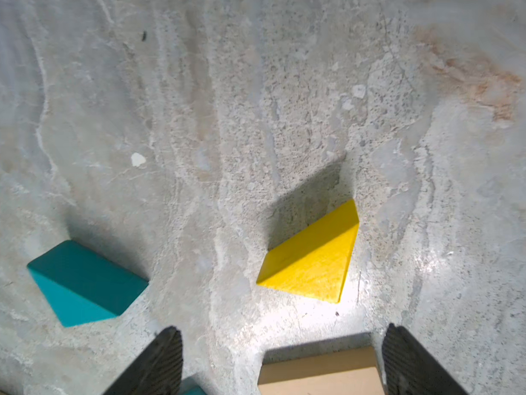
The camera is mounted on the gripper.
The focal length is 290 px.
1. From the fingertips, how far forward (along the gripper axis) is the tan bar at column 334, row 379?
A) 0.047 meters
B) 0.031 meters
A) 0.047 meters
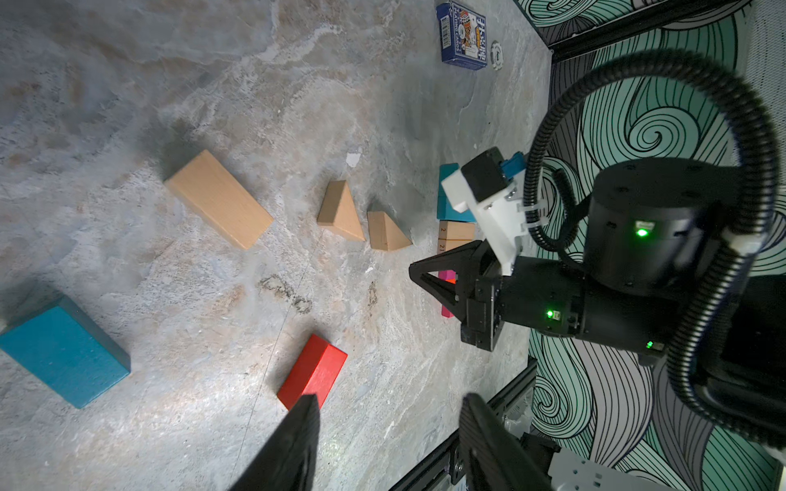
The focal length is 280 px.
2. From the fingertips, how far forward (along the gripper axis) is the tan block at column 389, row 239?
A) 0.206 meters
B) 0.099 meters
A) 0.206 meters
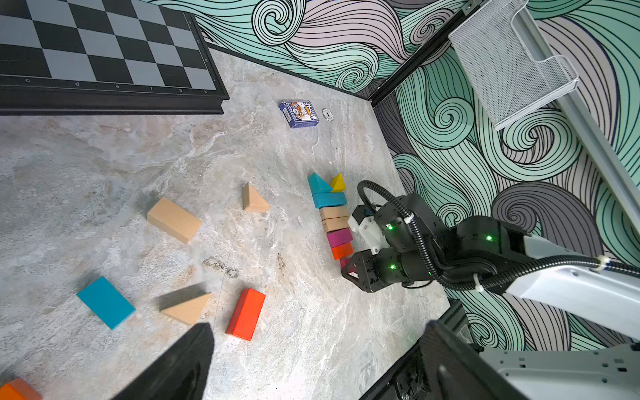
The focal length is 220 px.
3. From the fingertips, how far forward (along the gripper axis) is the teal block at column 101, row 296?
A) 0.170 meters
B) 0.265 meters
C) 0.109 meters
C) 0.109 meters
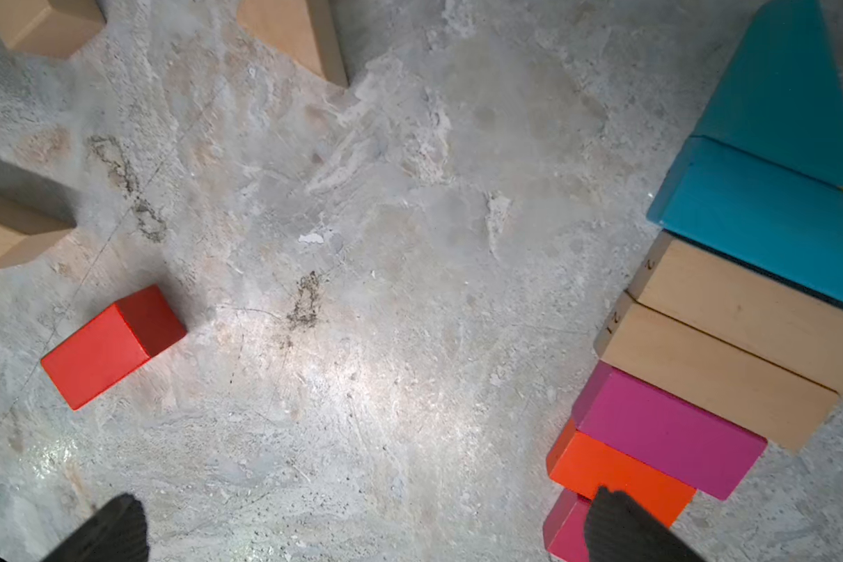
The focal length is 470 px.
4. From the fingertips, how far forward (along the gripper axis) is the red block at column 135, row 329?
A) 0.120 meters
B) 0.059 meters
C) 0.241 meters
A) 0.120 meters
